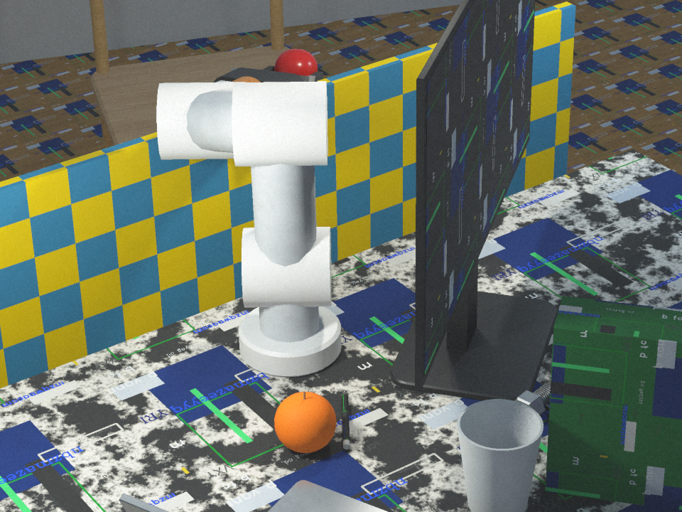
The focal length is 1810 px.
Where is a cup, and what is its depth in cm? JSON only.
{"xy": [499, 468], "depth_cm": 187.9}
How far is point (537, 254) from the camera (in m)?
2.39
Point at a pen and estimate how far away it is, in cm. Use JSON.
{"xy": [345, 421], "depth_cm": 207.4}
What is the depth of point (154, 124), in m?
3.61
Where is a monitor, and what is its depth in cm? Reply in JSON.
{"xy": [465, 205], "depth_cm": 200.2}
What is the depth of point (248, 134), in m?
1.99
